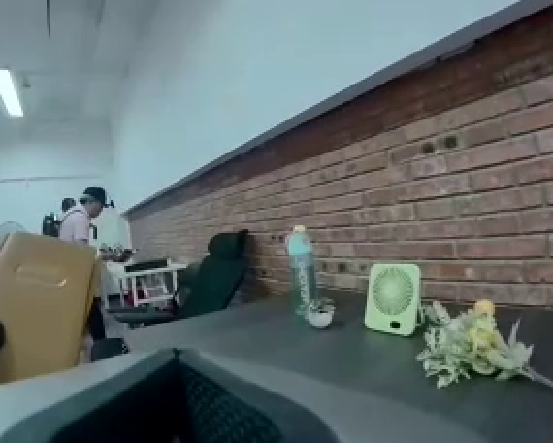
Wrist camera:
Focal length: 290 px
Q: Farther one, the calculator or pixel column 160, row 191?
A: This image doesn't seem to have a calculator in it.
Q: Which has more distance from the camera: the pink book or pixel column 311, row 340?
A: I don't see the pink book anywhere in the frame.
